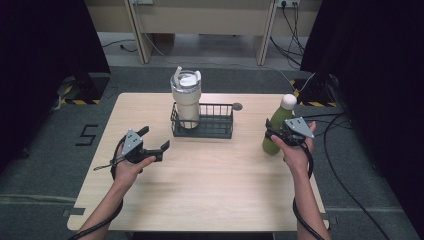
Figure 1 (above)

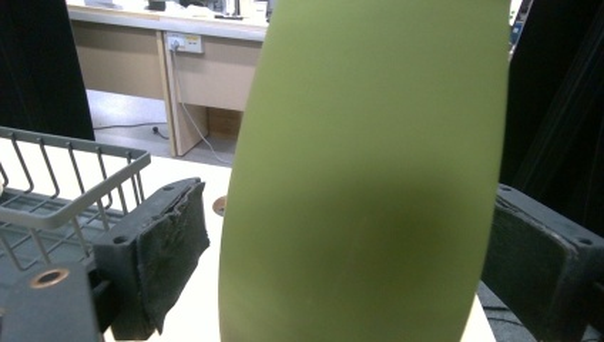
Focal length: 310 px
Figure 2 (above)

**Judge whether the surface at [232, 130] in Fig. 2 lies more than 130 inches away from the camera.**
No.

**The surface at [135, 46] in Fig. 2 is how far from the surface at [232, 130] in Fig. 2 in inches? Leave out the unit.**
29.3

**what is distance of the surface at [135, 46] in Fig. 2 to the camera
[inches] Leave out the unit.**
59.7

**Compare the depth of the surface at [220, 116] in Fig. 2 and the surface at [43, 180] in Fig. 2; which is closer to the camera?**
surface at [43, 180] in Fig. 2

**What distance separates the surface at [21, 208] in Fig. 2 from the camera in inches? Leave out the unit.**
10.5

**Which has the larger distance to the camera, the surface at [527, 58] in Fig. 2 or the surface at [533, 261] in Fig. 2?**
surface at [527, 58] in Fig. 2

